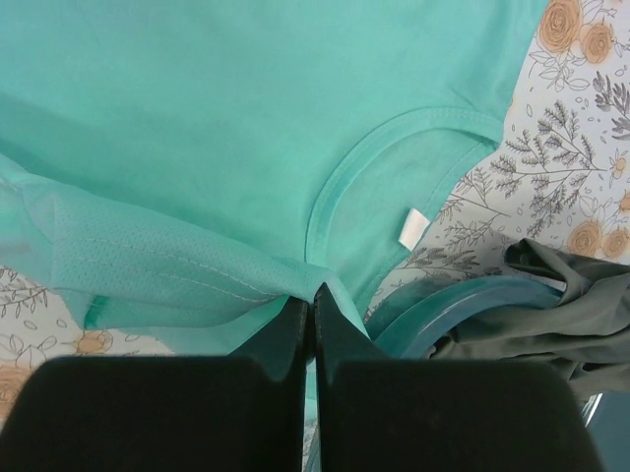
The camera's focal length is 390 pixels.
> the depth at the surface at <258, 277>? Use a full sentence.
The surface at <258, 277> appears at a camera distance of 5.6 inches.
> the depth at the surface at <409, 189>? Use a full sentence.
The surface at <409, 189> appears at a camera distance of 10.6 inches.
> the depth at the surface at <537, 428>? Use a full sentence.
The surface at <537, 428> appears at a camera distance of 1.2 inches.
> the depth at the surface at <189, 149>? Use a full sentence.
The surface at <189, 149> appears at a camera distance of 8.7 inches.
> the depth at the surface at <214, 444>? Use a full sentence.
The surface at <214, 444> appears at a camera distance of 1.2 inches.
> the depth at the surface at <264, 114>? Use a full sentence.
The surface at <264, 114> appears at a camera distance of 8.9 inches.
